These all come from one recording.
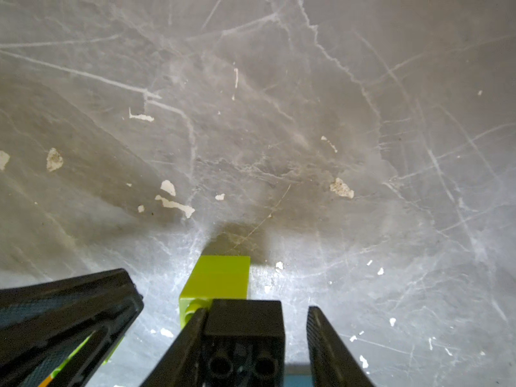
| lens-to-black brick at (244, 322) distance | 7.7 centimeters. |
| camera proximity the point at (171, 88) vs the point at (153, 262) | The point at (171, 88). |
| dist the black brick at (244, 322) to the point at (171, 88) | 11.4 centimeters. |
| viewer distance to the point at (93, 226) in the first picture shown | 13.4 centimeters. |
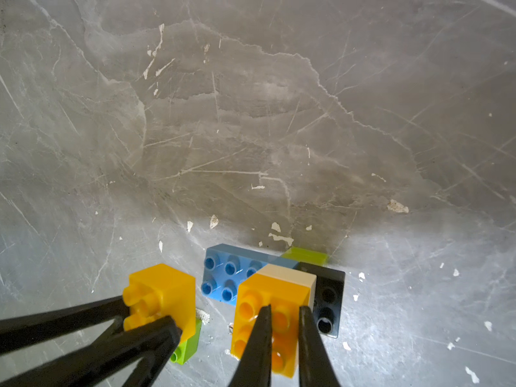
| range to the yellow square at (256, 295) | 9.1 centimeters. |
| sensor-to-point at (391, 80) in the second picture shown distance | 14.8 centimeters. |
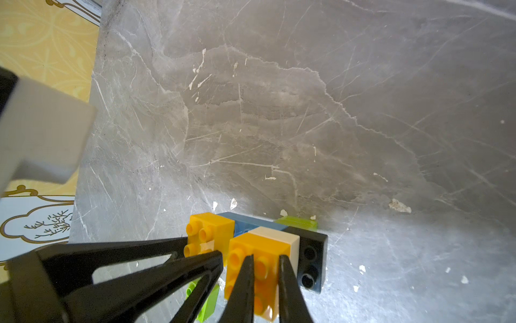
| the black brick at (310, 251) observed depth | 11.3 centimeters. |
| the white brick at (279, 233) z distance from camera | 10.9 centimeters. |
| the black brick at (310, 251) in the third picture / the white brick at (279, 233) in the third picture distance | 2.3 centimeters. |
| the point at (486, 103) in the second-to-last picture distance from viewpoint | 12.6 centimeters. |
